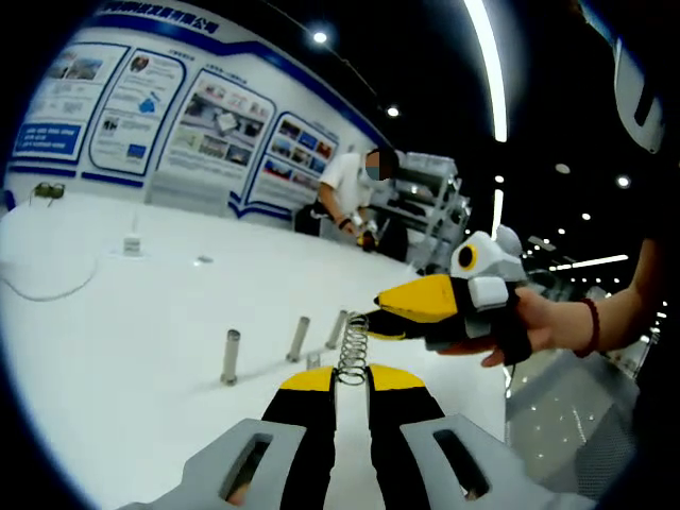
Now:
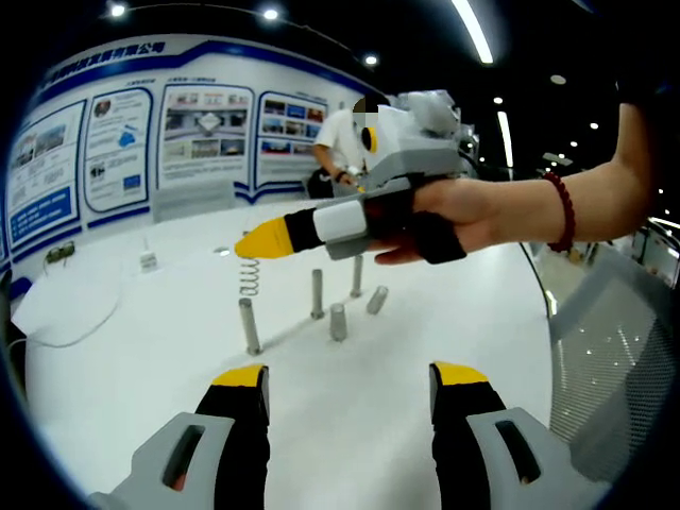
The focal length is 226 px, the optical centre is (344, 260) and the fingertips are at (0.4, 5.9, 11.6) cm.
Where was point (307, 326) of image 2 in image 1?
[281, 367]
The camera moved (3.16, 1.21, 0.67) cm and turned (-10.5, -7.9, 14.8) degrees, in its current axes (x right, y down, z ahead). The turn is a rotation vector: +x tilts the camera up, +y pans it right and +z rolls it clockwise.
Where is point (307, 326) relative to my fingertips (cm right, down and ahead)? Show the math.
Match in image 1: (281, 367)
Lens distortion: noticeable, but triangulation still works here
With the camera's turn undone = (281, 367) rotated by (10.5, 7.9, -14.8) degrees = (338, 326)
Disparity in x = 338 - 307 = 31 px
Pixels from centre = 338 - 344 = -6 px
Depth = (focal length * move right - pixels from centre * move ahead) / disparity = (226 * 3.16 - (-6) * 0.67) / 31 = (714.16 - (-4.02)) / 31 = 718.18 / 31 = 23.2 cm
Right of the camera ~ -4.0 cm
Down from the camera ~ 7.1 cm
From the fingertips = (right, down, depth) - fingertips = (-4.0, 7.1, 23.2) - (0.4, 5.9, 11.6) = (-4.4, 1.2, 11.6) cm
Would closing now pinch that exact spot? no
